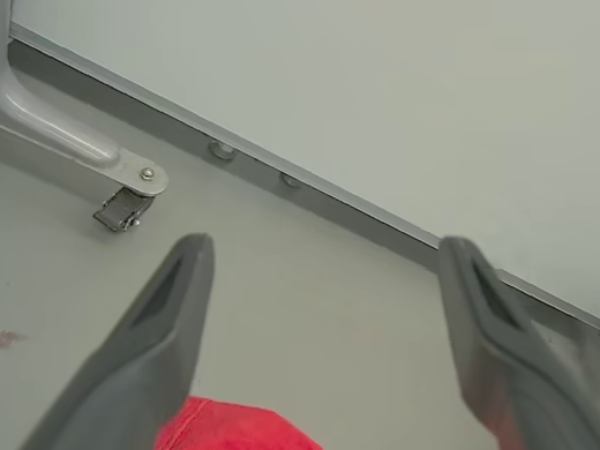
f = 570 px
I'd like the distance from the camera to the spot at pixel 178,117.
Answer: 685 mm
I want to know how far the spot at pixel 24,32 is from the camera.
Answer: 631 mm
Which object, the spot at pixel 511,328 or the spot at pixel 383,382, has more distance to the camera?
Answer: the spot at pixel 383,382
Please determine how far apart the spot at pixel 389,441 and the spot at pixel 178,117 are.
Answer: 451 mm
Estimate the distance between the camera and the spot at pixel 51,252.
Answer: 578 mm
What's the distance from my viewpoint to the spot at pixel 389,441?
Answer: 631 mm
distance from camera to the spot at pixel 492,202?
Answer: 712 mm
